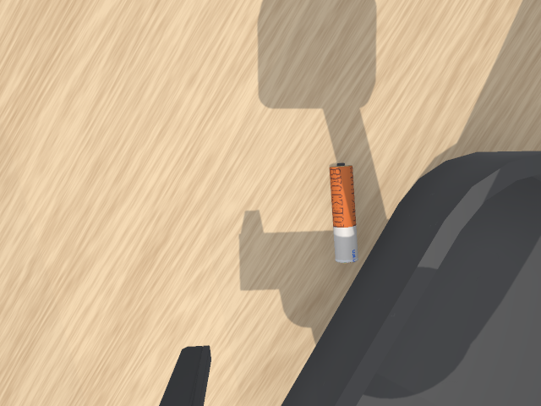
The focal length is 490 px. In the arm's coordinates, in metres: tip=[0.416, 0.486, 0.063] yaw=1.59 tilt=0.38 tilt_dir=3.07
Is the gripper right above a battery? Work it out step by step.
Battery: at (343, 213)
Spot straight below the gripper: (336, 252)
Error right in the picture ≈ 0.003 m
Error up in the picture ≈ 0.019 m
Picture right, in the arm's axes = (cos(yaw), sin(yaw)) = (cos(1.59), sin(1.59)) = (-0.019, 1.000)
Picture up, in the arm's axes = (-sin(yaw), cos(yaw)) = (-1.000, -0.019)
Move = error right × picture right + error up × picture up = 0.003 × (-0.019, 1.000) + 0.019 × (-1.000, -0.019) = (-0.019, 0.003) m
Goal = tip + move = (0.416, 0.486) + (-0.019, 0.003) = (0.397, 0.489) m
Distance to move = √((-0.019)² + 0.003²) = 0.019 m
Lined up (within 0.02 m)? 0.019 < 0.02, so yes
